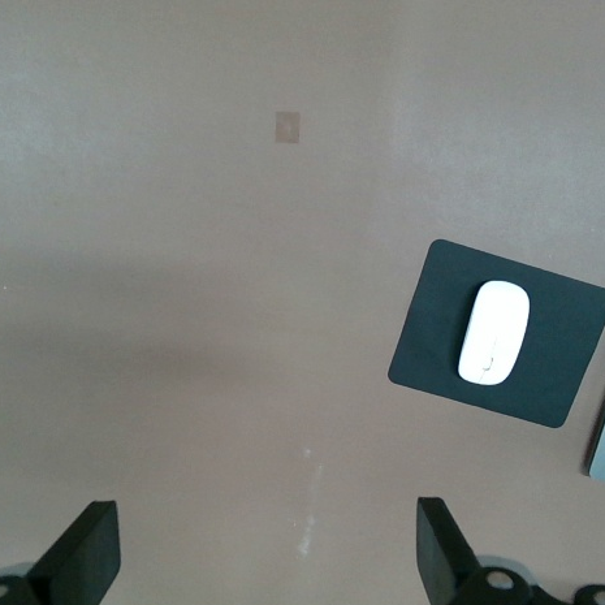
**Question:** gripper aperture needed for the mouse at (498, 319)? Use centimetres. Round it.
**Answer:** 6 centimetres, roughly.

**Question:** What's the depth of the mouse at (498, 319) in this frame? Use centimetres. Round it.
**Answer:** Estimated at 52 centimetres.

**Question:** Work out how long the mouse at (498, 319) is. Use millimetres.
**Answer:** Somewhere around 110 millimetres.

